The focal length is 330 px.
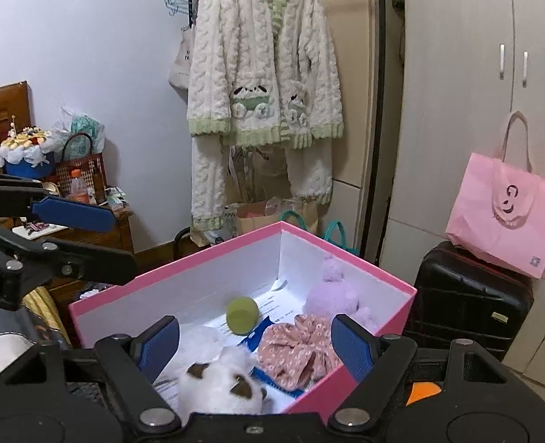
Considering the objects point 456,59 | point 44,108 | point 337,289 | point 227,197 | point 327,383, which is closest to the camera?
point 327,383

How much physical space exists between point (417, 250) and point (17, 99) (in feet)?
5.260

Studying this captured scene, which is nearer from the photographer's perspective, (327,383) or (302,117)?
(327,383)

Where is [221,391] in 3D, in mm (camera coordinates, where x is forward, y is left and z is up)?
(235, 40, -134)

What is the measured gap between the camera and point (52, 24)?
94.8 centimetres

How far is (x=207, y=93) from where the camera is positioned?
892 mm

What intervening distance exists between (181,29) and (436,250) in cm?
141.0

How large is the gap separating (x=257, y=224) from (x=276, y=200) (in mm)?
172

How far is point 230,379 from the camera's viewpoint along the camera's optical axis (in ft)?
0.808

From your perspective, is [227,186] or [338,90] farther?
[227,186]

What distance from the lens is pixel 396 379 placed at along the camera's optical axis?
2.71 inches

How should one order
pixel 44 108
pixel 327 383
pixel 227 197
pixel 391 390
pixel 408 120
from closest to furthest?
pixel 391 390
pixel 327 383
pixel 408 120
pixel 44 108
pixel 227 197

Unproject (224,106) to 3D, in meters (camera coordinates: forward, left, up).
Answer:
(0.915, 0.136, 0.335)

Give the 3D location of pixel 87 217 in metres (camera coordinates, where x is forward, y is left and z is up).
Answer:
(0.197, 0.123, 0.004)

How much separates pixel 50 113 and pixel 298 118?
1009 mm

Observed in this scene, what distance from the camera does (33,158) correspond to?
3.022ft

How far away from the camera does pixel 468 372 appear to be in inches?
2.87

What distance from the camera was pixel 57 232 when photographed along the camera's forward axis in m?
0.929

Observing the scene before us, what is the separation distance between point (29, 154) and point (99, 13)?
2.268 ft

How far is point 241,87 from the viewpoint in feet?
3.089

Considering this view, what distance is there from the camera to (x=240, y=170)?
1.608 metres

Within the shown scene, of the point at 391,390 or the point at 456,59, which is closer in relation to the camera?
the point at 391,390

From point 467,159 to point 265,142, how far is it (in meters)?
0.626
